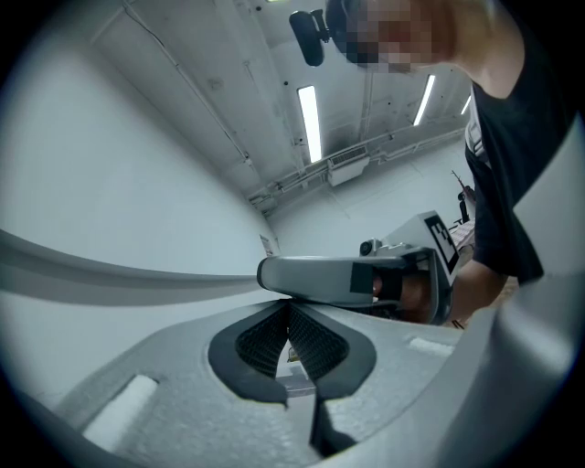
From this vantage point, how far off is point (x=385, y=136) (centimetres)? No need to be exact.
I'd estimate 238 cm.

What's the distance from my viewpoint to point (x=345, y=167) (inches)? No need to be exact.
105 in.

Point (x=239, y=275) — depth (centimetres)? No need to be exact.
130 cm from the camera.

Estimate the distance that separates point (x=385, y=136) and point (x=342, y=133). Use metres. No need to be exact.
roughly 1.04 m

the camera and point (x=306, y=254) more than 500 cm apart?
no

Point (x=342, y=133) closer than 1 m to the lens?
no

